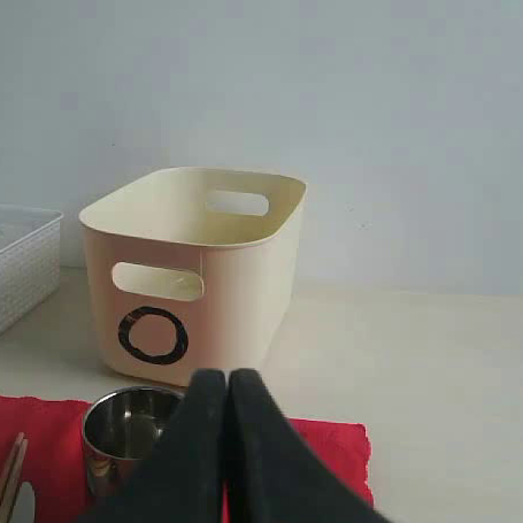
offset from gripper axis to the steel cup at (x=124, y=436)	0.06 m left, 0.16 m down
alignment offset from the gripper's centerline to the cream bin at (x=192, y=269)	0.02 m left, 0.09 m down
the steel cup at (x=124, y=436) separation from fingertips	0.26 m
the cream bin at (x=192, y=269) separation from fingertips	0.33 m
